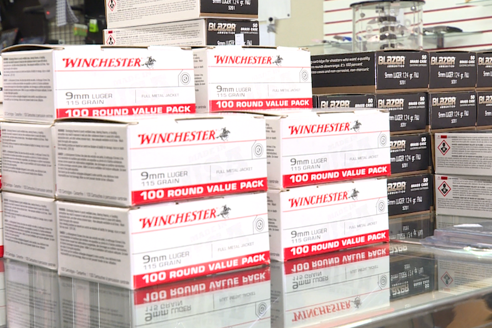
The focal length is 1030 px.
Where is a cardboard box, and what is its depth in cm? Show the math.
Location: (163, 239)
Edge pixels: (60, 247), (267, 231)
Size in the image = sqrt((267 - 60)^2 + (247 - 231)^2) = 208 px
Actual size: about 17.0 cm
Distance = focal length * actual size / size in the image = 1030 * 17.0 / 208 = 84.2 cm
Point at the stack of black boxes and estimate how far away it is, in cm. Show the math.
Location: (406, 123)
Edge pixels: (361, 54), (431, 235)
Size in the image = sqrt((431 - 361)^2 + (235 - 54)^2) = 194 px
Actual size: about 22.4 cm
Distance = focal length * actual size / size in the image = 1030 * 22.4 / 194 = 118.9 cm
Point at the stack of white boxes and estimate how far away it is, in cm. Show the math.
Location: (327, 181)
Edge pixels: (308, 255), (343, 111)
Size in the image = sqrt((343 - 308)^2 + (255 - 111)^2) = 148 px
Actual size: about 13.4 cm
Distance = focal length * actual size / size in the image = 1030 * 13.4 / 148 = 93.3 cm
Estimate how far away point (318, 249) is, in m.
0.931
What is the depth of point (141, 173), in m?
0.806
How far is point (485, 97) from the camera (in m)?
1.285
